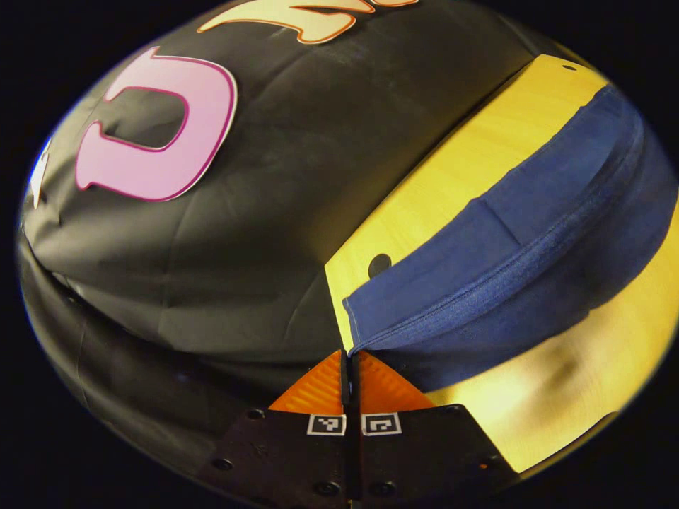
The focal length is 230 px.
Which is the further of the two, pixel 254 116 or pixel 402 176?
pixel 402 176

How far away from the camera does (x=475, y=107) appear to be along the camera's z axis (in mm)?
325

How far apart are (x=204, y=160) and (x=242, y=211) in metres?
0.141

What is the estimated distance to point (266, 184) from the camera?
1.266 feet

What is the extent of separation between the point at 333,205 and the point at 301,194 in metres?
0.075

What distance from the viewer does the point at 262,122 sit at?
29.4 cm

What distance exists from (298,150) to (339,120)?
0.310 feet

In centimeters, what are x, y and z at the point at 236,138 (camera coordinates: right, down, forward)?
(-17.2, -21.6, 30.0)

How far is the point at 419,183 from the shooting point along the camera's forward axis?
1.268 feet

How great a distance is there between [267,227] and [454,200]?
36.0 cm

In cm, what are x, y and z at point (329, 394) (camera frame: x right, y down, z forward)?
(-0.5, 7.2, 8.5)

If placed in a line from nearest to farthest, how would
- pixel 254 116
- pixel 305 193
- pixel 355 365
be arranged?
pixel 355 365, pixel 254 116, pixel 305 193

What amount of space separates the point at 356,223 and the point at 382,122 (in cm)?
25.7

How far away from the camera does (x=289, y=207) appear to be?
1.443ft

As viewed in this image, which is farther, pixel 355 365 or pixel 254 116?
pixel 254 116

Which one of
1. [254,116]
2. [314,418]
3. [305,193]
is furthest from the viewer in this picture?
[305,193]

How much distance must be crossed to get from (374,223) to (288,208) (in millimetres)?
178

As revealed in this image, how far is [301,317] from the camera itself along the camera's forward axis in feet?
2.072

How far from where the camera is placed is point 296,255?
0.522 m

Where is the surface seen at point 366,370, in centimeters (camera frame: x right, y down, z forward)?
(1.4, 7.1, 10.7)

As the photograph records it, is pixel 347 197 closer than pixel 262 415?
No

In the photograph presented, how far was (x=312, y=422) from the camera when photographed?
2.35 inches

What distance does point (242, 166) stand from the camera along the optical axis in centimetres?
34.3
